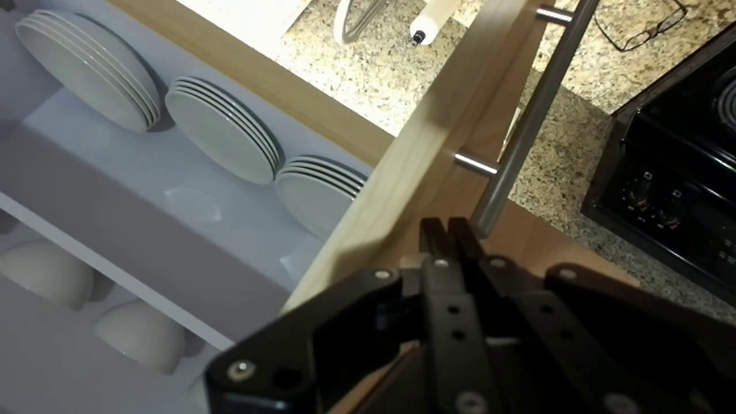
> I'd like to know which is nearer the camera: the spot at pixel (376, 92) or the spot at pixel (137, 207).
the spot at pixel (137, 207)
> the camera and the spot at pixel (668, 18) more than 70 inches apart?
no
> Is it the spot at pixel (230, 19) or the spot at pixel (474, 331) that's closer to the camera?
the spot at pixel (474, 331)
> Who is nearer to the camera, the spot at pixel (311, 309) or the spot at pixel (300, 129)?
the spot at pixel (311, 309)
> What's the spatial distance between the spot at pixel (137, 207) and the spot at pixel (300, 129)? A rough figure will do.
approx. 16 inches
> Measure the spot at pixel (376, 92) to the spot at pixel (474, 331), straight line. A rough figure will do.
approx. 37 inches
